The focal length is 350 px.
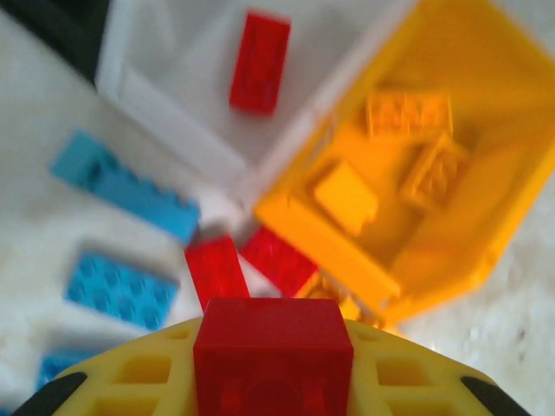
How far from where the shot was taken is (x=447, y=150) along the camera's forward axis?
0.25 m

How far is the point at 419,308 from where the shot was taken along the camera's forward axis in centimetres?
20.8

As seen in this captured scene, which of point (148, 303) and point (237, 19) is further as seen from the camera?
point (237, 19)

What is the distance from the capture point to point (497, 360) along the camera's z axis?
0.27 meters

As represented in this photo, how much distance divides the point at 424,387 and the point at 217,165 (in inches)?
6.70

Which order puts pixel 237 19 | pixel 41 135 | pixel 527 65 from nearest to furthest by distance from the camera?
pixel 527 65
pixel 41 135
pixel 237 19

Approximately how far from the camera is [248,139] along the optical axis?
0.825ft

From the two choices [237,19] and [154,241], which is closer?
[154,241]

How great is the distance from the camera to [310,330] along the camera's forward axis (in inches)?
2.66

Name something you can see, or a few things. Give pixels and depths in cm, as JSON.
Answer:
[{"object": "small red studded brick", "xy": [273, 350], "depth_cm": 6.2}]

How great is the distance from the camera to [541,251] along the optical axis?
281mm

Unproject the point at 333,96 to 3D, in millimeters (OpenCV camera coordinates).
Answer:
(29, -58, 182)

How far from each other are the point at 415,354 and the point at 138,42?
0.21 meters

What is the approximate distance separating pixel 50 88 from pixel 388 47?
221 millimetres

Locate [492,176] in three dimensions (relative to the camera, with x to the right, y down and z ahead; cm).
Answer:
(14.0, -2.0, 22.8)

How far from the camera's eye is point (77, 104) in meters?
0.24

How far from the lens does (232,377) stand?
63 millimetres

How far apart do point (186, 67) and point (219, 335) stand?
0.748 feet
